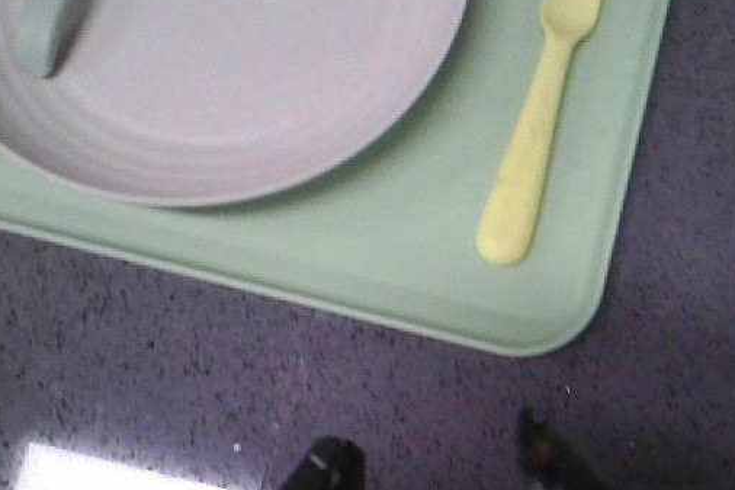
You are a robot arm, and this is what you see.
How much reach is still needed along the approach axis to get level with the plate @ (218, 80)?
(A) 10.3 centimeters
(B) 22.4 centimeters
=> B
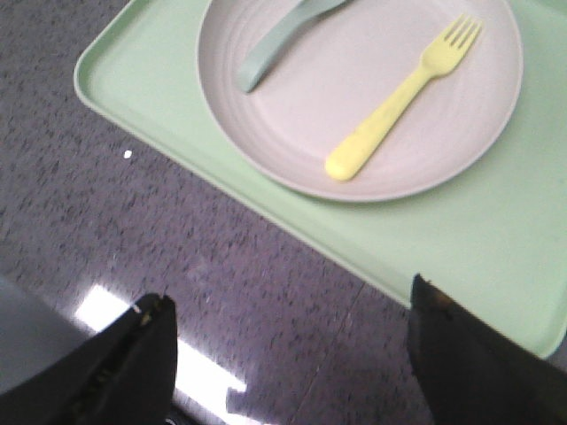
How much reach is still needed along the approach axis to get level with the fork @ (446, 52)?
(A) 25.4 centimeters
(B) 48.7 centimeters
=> A
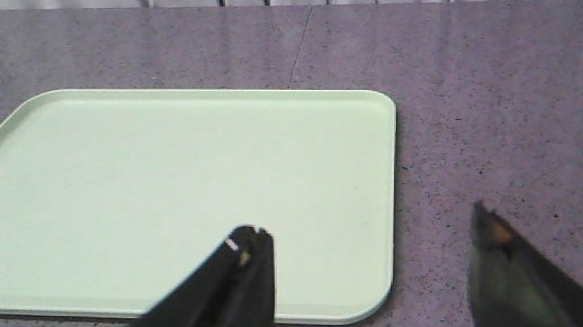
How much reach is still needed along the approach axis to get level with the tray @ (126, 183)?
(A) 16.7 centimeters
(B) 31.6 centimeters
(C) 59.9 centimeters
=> B
